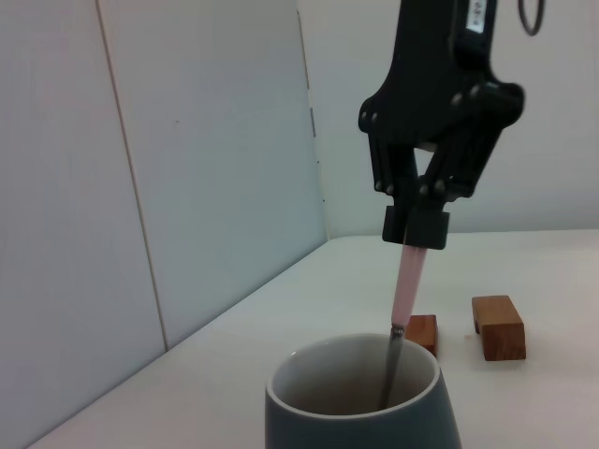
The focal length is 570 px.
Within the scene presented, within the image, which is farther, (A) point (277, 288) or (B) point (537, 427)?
(A) point (277, 288)

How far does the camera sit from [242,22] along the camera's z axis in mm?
677

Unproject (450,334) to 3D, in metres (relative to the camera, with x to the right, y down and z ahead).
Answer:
(0.132, 0.090, 0.481)

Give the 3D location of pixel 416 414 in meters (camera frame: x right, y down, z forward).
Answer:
(0.047, 0.072, 0.221)

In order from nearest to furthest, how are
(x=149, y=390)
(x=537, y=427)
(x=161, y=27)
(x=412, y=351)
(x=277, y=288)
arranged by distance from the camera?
1. (x=412, y=351)
2. (x=537, y=427)
3. (x=149, y=390)
4. (x=161, y=27)
5. (x=277, y=288)

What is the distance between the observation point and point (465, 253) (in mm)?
699

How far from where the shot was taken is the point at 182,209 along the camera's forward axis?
0.57 m

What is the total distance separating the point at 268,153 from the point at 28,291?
0.38m

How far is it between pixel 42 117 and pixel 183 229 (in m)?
0.18

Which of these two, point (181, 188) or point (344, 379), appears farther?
point (181, 188)

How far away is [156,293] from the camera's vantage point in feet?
1.75

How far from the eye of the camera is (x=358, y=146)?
0.83 m

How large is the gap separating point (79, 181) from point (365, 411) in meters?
0.30

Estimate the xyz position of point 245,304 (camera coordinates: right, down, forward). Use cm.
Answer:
(-5.3, 8.8, 64.1)

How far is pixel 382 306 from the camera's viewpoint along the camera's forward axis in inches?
22.46

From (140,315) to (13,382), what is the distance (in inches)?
5.12

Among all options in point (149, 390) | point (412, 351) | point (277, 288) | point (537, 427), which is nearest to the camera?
point (412, 351)

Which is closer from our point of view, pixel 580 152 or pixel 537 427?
pixel 537 427

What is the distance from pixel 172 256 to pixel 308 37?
0.42 m

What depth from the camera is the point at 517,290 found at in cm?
55.5

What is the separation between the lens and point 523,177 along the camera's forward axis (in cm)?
75.9

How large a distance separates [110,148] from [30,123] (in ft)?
0.26

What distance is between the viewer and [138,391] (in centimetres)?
47.0
